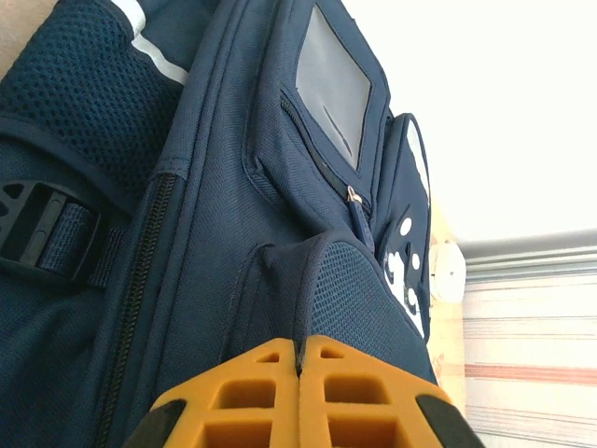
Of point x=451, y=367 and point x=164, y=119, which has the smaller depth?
point x=164, y=119
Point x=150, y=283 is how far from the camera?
~11.2 centimetres
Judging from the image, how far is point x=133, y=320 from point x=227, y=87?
~9.5 centimetres
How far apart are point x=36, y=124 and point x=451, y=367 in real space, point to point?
~72.2 centimetres
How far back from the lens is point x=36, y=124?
~12.5 centimetres
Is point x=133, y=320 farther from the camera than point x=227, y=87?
nope
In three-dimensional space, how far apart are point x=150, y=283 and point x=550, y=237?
~95.8 centimetres
